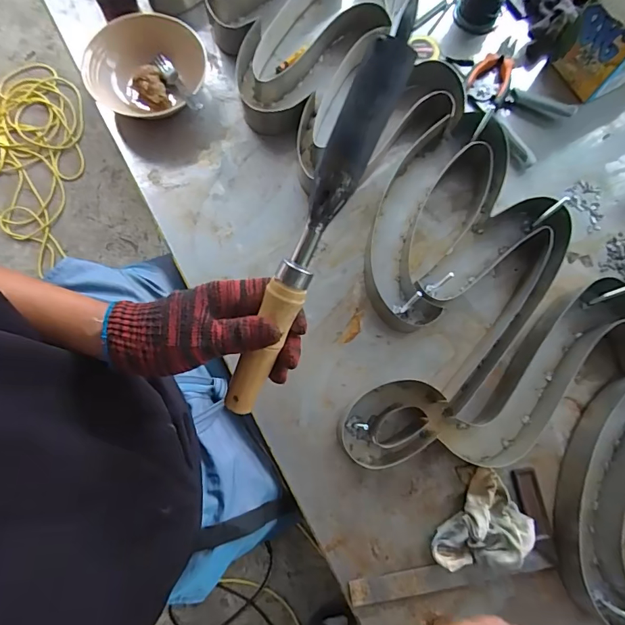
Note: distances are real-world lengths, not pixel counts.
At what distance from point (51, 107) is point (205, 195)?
1242 mm

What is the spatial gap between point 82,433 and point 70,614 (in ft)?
0.376

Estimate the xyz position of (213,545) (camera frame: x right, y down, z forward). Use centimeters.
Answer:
(-10.5, 24.7, 46.2)

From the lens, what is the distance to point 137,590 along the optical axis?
35.0 cm

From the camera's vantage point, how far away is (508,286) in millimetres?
609

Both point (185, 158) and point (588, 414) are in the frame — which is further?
point (185, 158)

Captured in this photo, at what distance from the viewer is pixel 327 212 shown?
1.024 ft

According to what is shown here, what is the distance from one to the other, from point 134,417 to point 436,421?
0.367 meters

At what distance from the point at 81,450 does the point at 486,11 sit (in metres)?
0.825

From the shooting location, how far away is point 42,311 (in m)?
0.329

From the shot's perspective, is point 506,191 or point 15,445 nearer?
point 15,445

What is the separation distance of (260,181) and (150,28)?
0.275 m

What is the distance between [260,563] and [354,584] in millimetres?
793

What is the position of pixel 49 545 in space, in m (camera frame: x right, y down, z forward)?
(-0.168, 0.149, 0.278)

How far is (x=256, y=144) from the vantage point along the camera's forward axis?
65.1cm

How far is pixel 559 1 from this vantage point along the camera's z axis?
26.91 inches

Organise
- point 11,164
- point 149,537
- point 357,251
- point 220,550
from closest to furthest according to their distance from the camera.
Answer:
point 149,537 < point 220,550 < point 357,251 < point 11,164

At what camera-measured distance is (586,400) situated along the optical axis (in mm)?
577

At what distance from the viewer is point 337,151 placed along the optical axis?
293 mm

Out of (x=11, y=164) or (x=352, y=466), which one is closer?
(x=352, y=466)

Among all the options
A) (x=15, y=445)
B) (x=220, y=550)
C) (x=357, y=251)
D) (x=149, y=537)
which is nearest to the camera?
(x=15, y=445)

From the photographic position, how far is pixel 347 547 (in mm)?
524

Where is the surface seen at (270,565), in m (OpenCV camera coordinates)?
(-0.114, 0.691, 1.192)
